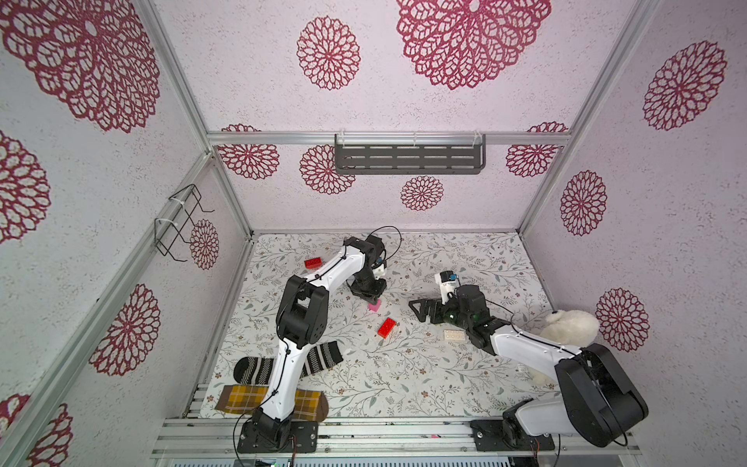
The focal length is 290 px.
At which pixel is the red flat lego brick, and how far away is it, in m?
(389, 325), 0.946 m
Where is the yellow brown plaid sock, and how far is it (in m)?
(310, 405), 0.804 m
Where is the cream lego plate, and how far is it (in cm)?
(448, 334), 92.4 cm
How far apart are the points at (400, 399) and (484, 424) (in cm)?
23.0
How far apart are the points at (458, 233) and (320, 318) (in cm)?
84.1
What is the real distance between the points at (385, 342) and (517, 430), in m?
0.412
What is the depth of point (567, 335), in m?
0.735
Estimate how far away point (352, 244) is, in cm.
74.9
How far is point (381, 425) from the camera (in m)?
0.785
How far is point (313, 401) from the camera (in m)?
0.812
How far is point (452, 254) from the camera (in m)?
1.169
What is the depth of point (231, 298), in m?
1.057
